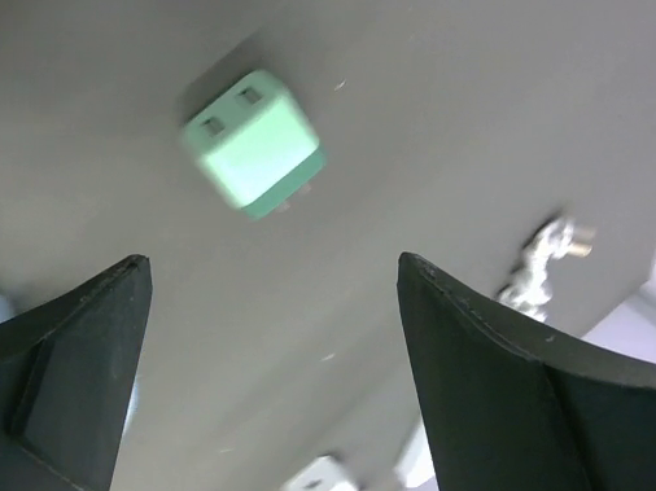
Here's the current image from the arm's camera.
Question: Can you tell me the distance from the gripper's fingers to the green plug cube located at <252, 141> (mm)? Answer in a sentence.
Answer: The Euclidean distance from the gripper fingertips to the green plug cube located at <252, 141> is 56 millimeters.

